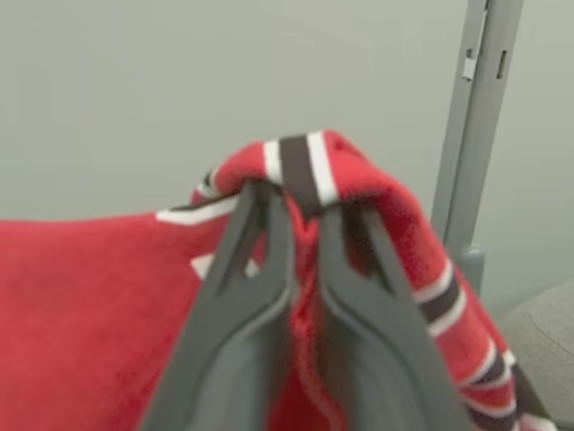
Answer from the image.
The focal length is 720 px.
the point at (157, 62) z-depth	627 mm.
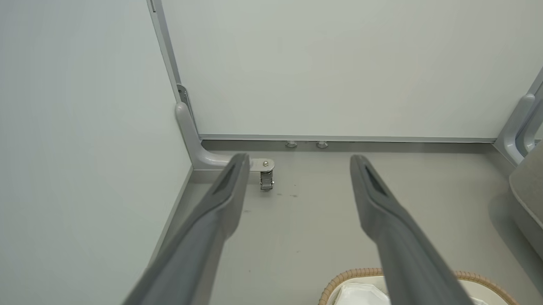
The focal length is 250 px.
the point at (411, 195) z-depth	665 mm.
